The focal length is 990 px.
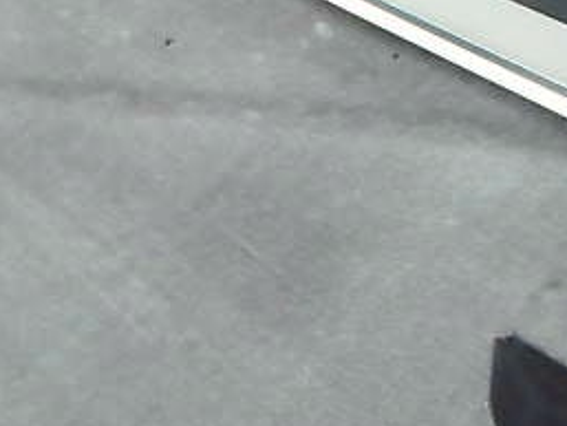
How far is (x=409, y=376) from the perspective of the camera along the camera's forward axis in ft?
1.171

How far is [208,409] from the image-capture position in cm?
35.7

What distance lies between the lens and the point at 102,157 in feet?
1.367

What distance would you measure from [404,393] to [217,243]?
9.0 cm

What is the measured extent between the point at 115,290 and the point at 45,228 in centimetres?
4.4

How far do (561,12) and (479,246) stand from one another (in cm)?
9.1

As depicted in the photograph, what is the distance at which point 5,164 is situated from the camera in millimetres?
420

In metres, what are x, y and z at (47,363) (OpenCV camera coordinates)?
(-0.088, 0.057, 0.371)

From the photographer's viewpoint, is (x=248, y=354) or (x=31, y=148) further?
(x=31, y=148)

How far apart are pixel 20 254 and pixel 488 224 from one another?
7.17 inches

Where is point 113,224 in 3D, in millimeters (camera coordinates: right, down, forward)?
(-68, 5, 399)

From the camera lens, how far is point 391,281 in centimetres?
37.5

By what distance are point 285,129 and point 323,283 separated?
0.237 feet

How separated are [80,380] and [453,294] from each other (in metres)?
0.139

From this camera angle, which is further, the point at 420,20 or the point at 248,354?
the point at 420,20

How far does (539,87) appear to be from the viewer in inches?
14.62

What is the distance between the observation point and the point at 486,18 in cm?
36.9

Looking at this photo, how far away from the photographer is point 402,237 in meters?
0.384

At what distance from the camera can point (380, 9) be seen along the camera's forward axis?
407mm

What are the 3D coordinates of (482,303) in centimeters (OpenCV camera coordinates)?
(6.9, 3.1, 36.9)

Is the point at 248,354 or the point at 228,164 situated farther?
the point at 228,164
